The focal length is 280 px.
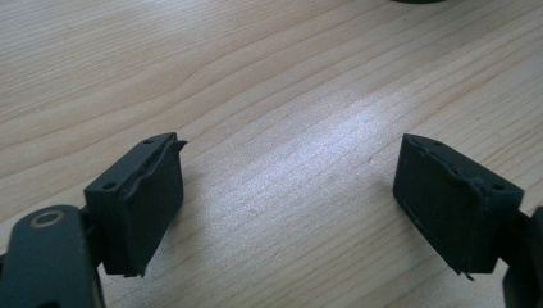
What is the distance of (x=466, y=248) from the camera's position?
67 mm

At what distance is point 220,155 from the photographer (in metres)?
0.110

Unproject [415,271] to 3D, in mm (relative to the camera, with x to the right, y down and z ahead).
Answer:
(49, 40, 94)

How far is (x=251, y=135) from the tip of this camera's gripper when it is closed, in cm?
2.1

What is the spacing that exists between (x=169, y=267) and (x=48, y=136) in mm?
75

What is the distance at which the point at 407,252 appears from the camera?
0.096 m

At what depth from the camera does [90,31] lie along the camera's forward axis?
0.137 meters

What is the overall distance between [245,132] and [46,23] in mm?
118

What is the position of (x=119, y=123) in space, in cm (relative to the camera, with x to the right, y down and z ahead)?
(-6.3, -1.3, 11.5)

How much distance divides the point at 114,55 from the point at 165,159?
0.270 ft

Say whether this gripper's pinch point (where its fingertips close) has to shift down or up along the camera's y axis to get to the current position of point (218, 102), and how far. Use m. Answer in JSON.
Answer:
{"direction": "up", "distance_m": 0.025}

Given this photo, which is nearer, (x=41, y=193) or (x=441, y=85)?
(x=41, y=193)

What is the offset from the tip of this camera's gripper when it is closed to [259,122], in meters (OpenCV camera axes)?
(-0.015, -0.015, 0.005)

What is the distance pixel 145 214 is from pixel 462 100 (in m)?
0.135

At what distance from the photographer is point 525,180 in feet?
0.354

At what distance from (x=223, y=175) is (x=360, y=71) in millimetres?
79

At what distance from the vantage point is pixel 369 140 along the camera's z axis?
11.4 centimetres

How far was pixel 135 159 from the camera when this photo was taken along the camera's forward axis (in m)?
0.073

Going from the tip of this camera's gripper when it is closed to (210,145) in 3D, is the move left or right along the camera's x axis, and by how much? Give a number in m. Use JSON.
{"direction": "left", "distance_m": 0.034}

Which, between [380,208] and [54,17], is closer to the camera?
[380,208]

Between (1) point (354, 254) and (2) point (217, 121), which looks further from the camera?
(2) point (217, 121)

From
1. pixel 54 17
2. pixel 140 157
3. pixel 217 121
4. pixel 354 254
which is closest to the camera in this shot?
pixel 140 157

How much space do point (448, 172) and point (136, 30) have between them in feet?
0.482

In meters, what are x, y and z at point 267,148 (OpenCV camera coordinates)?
(-0.002, -0.002, 0.112)

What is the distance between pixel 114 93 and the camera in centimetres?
12.2

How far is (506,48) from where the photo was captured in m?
0.137

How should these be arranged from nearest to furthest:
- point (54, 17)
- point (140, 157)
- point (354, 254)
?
point (140, 157) < point (354, 254) < point (54, 17)
